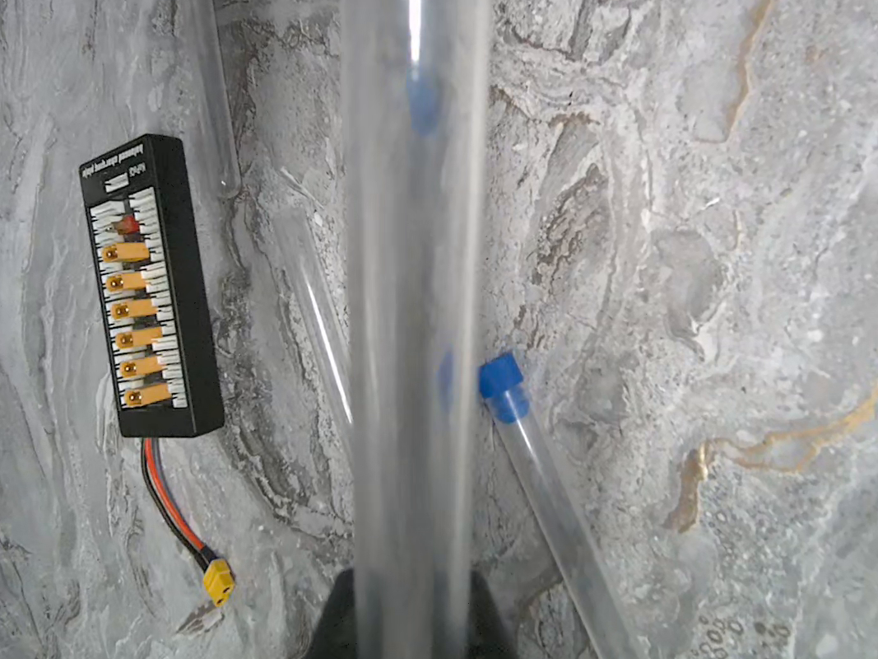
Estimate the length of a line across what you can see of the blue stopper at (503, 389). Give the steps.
Physical span ≈ 2.2 cm
Opposite edges: (489, 360), (518, 419)
Apparent span = √((518 − 489)² + (419 − 360)²) = 66 px
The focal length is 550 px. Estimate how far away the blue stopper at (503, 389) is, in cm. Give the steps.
Depth = focal length × physical span ÷ apparent span = 550 × 2.2 ÷ 66 = 18.3 cm
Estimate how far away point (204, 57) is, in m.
0.271
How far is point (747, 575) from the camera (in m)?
0.165
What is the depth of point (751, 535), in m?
0.163
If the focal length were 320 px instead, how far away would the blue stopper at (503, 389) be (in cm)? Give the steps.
Depth = focal length × physical span ÷ apparent span = 320 × 2.2 ÷ 66 = 10.7 cm
